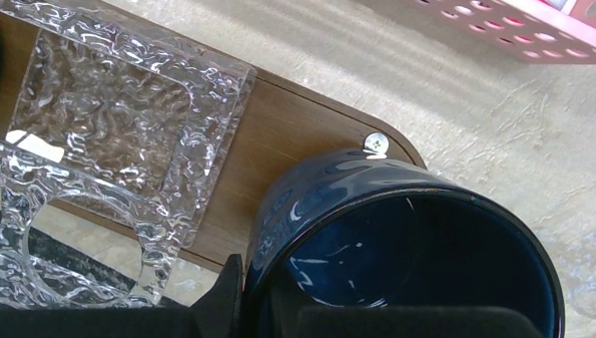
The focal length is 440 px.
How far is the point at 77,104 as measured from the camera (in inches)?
7.71

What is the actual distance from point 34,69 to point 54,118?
0.079 feet

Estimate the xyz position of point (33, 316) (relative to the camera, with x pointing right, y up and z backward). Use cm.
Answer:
(-2.1, -1.2, -3.3)

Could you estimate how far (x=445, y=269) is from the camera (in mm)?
170

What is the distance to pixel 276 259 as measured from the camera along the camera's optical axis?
11.1 centimetres

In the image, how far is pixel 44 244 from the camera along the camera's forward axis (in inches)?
9.47

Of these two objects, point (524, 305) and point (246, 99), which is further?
point (246, 99)

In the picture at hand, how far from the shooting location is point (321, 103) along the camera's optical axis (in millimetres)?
204

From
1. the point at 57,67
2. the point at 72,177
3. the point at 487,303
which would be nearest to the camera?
the point at 72,177

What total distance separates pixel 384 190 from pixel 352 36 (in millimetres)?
135

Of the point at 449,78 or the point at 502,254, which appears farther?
the point at 449,78

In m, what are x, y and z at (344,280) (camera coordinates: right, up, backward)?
(0.020, -0.048, -0.194)

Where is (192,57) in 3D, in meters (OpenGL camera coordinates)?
(-0.030, 0.031, -0.120)

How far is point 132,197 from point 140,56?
0.134ft

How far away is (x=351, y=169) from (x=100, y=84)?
0.127 m

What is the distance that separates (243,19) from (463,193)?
0.497 feet

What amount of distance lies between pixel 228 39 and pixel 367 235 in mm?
120

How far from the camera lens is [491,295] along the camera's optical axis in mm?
148

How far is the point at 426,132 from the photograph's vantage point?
0.238 m

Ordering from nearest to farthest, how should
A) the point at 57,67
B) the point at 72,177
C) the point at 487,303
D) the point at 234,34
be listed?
1. the point at 72,177
2. the point at 487,303
3. the point at 57,67
4. the point at 234,34

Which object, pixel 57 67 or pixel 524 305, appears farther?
pixel 57 67

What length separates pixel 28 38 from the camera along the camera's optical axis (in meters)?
0.191

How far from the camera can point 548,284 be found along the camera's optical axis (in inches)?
4.94
